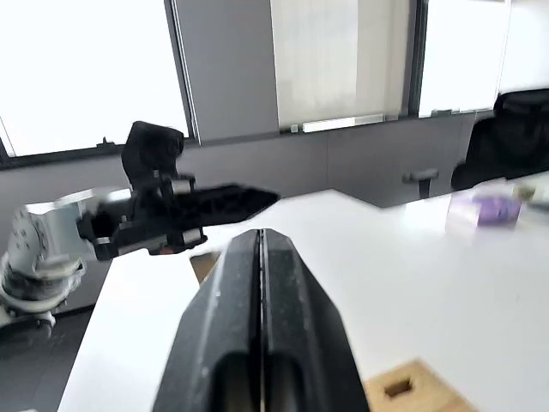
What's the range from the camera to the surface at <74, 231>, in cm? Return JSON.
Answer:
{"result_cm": 25.6}
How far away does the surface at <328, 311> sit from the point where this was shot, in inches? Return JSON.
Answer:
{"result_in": 2.5}
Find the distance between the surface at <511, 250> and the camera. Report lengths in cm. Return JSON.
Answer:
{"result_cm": 54.7}
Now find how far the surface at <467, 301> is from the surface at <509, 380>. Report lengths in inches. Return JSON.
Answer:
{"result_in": 5.7}
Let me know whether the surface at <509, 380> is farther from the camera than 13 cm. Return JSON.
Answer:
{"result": true}
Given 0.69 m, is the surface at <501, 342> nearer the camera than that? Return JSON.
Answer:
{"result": true}
